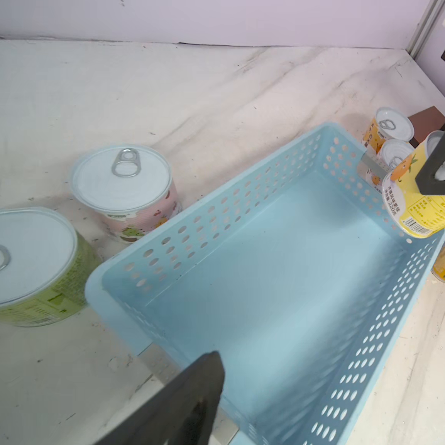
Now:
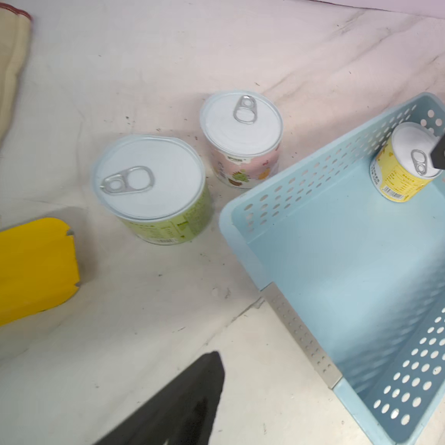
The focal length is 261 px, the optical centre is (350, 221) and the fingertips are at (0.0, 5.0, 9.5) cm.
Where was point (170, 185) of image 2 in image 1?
[32, 259]
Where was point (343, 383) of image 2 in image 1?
[240, 439]
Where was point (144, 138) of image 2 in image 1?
out of view
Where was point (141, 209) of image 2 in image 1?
out of view
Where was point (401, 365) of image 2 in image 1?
[330, 397]
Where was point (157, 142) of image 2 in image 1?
[14, 215]
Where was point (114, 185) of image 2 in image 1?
out of view
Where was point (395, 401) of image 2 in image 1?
[317, 439]
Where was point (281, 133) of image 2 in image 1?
[172, 180]
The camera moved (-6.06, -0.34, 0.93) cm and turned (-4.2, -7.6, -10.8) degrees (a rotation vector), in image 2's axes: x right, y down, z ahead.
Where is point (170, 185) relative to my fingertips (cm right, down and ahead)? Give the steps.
In image 1: (32, 259)
Lens distortion: small
Corrected for the turn = (32, 259) rotated by (4.2, 7.6, 10.8) degrees = (107, 187)
Disparity in x = 107 - 170 = -63 px
Pixels from centre = 107 - 350 = -243 px
Depth = (focal length * move right - pixels from centre * move ahead) / disparity = (261 * (-6.06) - (-243) * 0.93) / (-63) = (-1581.66 - (-225.99)) / (-63) = -1355.67 / (-63) = 21.5 cm
Right of the camera: about -14.9 cm
Down from the camera: about -2.8 cm
Offset = (right, down, depth) - fingertips = (-14.9, -2.8, 21.5) - (0.0, 5.0, 9.5) = (-14.9, -7.8, 12.0) cm
Would closing now pinch that exact spot? no
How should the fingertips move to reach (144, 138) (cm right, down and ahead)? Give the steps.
In image 1: out of view, so can't triangulate
Depth: about 21.5 cm
Right of the camera: about -17.0 cm
Down from the camera: about -6.4 cm
Offset = (right, down, depth) - fingertips = (-17.0, -6.4, 21.5) - (0.0, 5.0, 9.5) = (-17.0, -11.4, 12.0) cm
Would closing now pinch that exact spot? no
